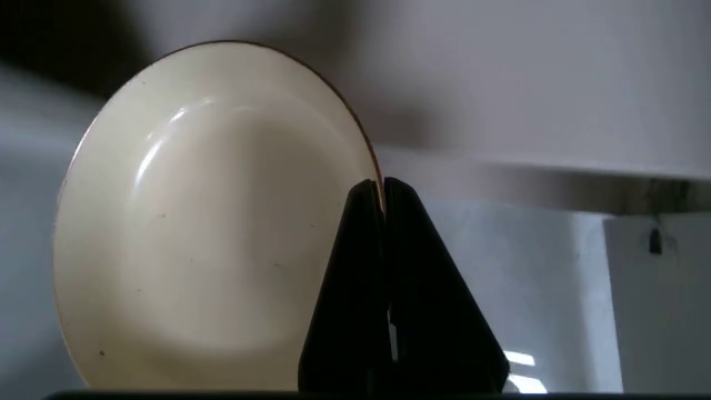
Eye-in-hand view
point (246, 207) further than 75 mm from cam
Yes
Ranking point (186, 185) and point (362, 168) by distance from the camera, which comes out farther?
Point (186, 185)
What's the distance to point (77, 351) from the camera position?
141 mm
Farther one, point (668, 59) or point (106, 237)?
Point (668, 59)
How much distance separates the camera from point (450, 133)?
228 mm
